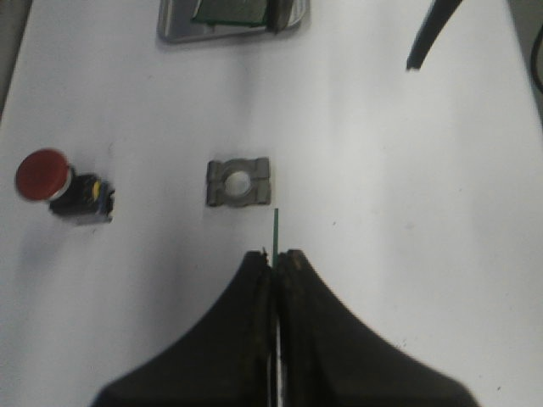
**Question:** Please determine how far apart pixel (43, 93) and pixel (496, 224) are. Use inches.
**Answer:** around 16.7 inches

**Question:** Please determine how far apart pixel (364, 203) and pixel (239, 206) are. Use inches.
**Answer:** around 3.9 inches

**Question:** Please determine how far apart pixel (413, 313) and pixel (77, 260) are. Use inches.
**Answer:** around 10.5 inches

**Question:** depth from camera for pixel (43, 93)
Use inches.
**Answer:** around 16.5 inches

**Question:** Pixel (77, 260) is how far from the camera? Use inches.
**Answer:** around 13.7 inches

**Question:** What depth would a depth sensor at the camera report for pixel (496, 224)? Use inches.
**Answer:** around 12.1 inches

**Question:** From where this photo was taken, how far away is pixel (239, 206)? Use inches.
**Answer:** around 13.2 inches

